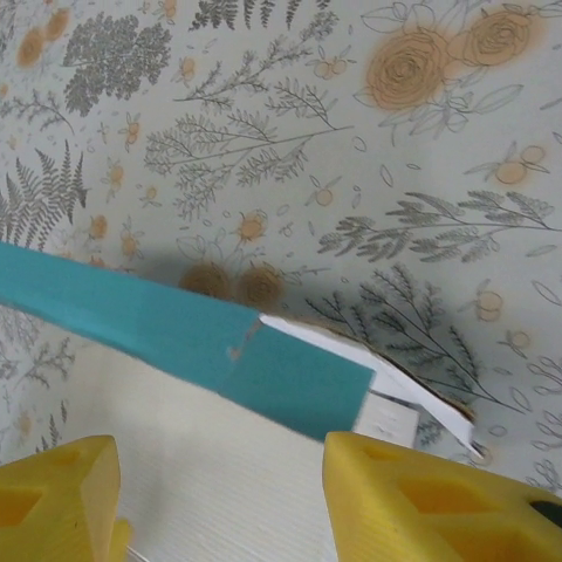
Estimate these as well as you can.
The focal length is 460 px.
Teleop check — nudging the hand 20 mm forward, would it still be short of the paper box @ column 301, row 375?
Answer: Yes
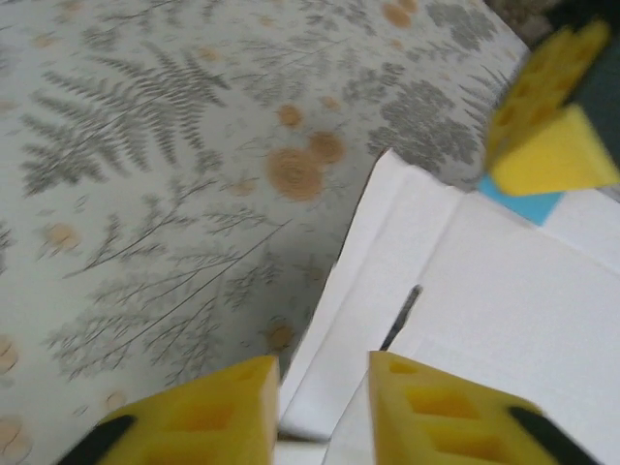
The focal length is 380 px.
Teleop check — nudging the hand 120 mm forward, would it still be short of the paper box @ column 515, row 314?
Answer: No
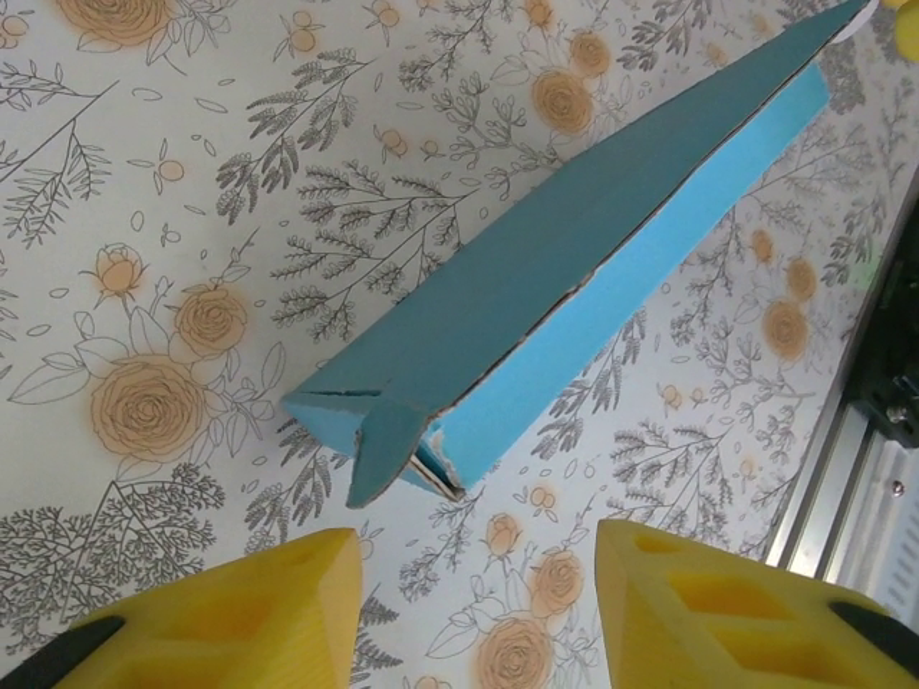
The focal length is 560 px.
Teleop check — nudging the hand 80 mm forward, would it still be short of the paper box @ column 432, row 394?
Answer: No
